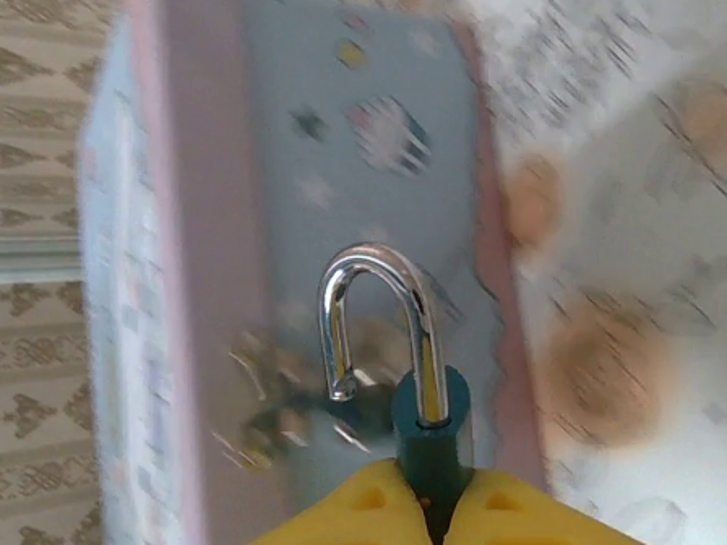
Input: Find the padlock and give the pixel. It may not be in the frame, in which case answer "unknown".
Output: x=434, y=419
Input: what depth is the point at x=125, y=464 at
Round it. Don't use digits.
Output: Sixteen centimetres
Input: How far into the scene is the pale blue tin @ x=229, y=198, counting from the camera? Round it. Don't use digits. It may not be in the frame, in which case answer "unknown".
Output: Eleven centimetres
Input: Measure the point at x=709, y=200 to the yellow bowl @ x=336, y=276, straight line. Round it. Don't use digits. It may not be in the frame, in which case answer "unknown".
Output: unknown
